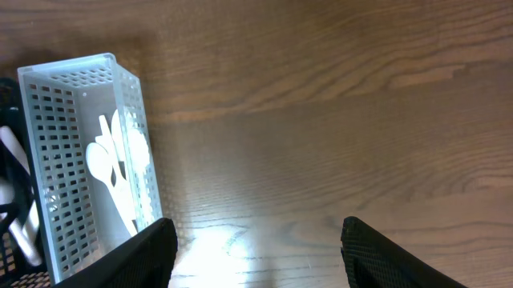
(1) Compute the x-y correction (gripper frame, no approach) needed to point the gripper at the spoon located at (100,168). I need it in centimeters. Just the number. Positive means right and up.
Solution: (-23.9, -13.1)
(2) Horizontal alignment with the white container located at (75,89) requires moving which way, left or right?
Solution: left
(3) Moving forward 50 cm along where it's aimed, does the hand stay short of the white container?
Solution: No.
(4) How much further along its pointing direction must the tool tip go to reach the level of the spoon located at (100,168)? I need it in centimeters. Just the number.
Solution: 27.3
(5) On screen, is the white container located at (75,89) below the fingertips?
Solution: No.
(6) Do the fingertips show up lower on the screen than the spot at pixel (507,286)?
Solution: No.
